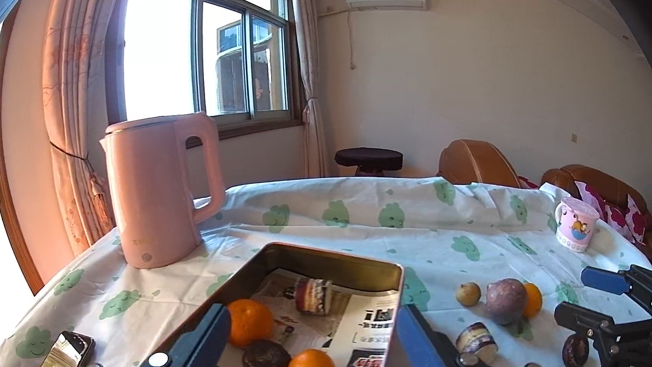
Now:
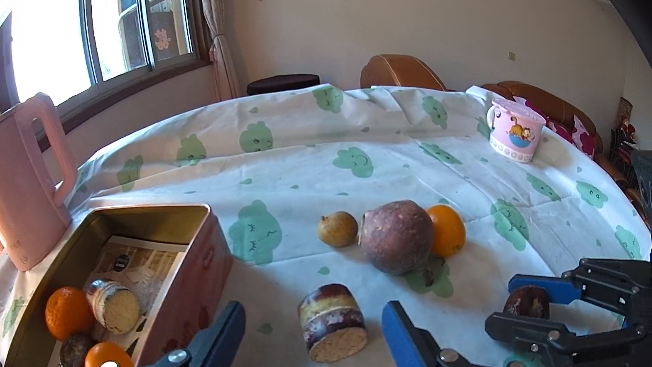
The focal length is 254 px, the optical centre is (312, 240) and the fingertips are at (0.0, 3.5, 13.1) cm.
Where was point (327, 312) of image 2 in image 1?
[481, 335]
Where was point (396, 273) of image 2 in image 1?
[504, 323]
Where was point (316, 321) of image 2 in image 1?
[475, 340]
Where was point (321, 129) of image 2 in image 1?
[440, 217]
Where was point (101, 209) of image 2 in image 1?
[282, 244]
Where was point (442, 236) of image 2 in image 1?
[531, 303]
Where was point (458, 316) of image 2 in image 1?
[537, 352]
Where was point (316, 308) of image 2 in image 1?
[473, 334]
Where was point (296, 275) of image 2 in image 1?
[445, 321]
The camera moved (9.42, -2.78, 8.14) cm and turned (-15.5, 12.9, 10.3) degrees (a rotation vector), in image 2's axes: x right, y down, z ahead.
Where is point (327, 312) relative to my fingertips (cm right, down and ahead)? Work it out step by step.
Same point in image 1: (481, 335)
Lens distortion: too large to triangulate
Depth by eye ≈ 11.6 cm
Right of the camera = (x - centre x) × depth / focal length = (327 - 312) × 11.6 / 254 = 0.7 cm
Down from the camera = (y - centre y) × depth / focal length = (312 - 240) × 11.6 / 254 = 3.3 cm
From the fingertips = (right, down, depth) - fingertips = (0.7, 3.3, 11.6) - (0.0, 3.5, 13.1) = (0.7, -0.2, -1.5) cm
Between the fingers? yes
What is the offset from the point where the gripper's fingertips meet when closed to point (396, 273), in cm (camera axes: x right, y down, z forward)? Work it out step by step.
Same point in image 1: (504, 323)
Lens distortion: too large to triangulate
Depth by eye ≈ 15.1 cm
Right of the camera ≈ 5.2 cm
Down from the camera ≈ 2.0 cm
From the fingertips = (right, down, depth) - fingertips = (5.2, 2.0, 15.1) - (0.0, 3.5, 13.1) = (5.2, -1.5, 2.0) cm
Between the fingers? no
